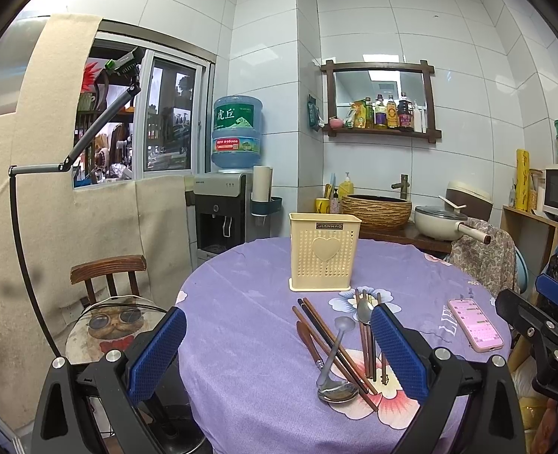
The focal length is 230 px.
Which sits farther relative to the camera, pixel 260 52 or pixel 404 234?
pixel 260 52

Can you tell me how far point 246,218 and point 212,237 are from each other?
0.25m

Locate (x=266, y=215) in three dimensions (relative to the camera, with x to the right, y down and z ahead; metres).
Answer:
(-0.059, -0.055, 1.088)

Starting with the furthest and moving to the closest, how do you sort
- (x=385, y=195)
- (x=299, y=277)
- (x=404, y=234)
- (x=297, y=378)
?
(x=385, y=195) > (x=404, y=234) > (x=299, y=277) > (x=297, y=378)

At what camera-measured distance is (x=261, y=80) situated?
115.5cm

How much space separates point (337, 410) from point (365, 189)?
1.37 meters

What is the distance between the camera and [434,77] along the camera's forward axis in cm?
99.1

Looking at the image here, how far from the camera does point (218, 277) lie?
1.708 ft

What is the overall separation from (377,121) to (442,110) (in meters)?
0.47

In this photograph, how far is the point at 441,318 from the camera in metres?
0.32

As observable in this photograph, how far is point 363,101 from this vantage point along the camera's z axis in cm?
120.7

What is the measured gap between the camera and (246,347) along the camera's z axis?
296mm

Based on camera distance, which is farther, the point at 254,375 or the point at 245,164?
the point at 245,164

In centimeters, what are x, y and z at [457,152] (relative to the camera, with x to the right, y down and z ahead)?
(109.3, -47.8, 104.8)

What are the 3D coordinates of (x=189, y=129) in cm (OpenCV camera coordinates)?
(-51.4, -57.2, 117.7)

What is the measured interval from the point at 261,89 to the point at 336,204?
82.3 centimetres

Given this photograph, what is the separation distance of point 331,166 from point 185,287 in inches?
49.88

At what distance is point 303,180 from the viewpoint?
4.056 ft

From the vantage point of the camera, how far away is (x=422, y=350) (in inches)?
2.56

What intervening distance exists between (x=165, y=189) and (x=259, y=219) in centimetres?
49.5

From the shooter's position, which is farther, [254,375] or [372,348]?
[372,348]

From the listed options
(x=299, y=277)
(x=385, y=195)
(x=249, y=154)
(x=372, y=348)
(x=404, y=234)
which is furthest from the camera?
(x=385, y=195)

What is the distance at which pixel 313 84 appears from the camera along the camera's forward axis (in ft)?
4.04
